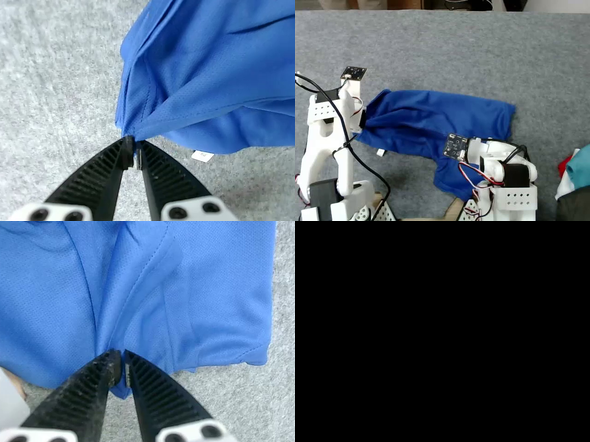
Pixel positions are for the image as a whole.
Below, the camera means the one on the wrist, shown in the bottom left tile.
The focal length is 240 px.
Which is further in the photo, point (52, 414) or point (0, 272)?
point (0, 272)

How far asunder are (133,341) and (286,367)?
7.76 inches

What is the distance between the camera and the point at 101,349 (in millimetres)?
144

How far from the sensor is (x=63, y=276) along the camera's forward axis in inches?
5.70

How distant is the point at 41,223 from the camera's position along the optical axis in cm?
13.6

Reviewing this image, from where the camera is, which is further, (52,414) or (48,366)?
(48,366)

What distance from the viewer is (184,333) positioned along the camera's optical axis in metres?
0.172

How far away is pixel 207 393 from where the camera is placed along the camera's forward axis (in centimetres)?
23.6

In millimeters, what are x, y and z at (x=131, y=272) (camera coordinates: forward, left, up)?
(136, 9, 34)

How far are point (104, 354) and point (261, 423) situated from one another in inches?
9.15

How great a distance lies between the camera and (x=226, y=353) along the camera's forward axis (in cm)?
18.0

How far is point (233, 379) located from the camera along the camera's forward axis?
0.243 metres

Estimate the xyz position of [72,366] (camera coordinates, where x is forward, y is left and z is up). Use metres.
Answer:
(0.152, 0.048, -0.022)

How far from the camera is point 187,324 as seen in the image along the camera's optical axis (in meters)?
0.172

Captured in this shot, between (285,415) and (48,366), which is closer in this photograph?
(48,366)

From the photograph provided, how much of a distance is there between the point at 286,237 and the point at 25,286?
223mm

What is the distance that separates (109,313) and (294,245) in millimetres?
196

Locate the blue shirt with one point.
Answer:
(186, 279)
